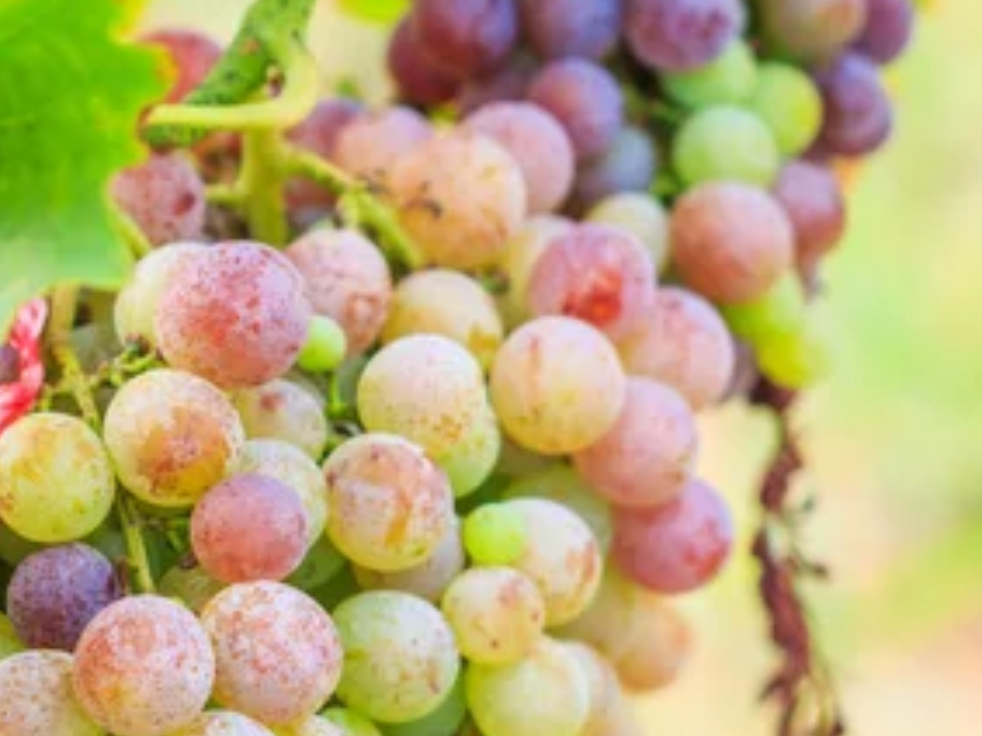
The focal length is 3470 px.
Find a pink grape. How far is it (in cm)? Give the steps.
Position in the image: (234, 314)
Endpoints: (157, 328), (307, 300)
Size in the image = √((307 − 157)² + (328 − 300)²) = 153 px
Physical size ≈ 1.8 cm
Distance = focal length × physical size / size in the image = 3470 × 1.8 / 153 = 40.8 cm
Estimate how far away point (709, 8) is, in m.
0.508
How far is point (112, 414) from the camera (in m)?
0.414
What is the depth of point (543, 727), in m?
0.458
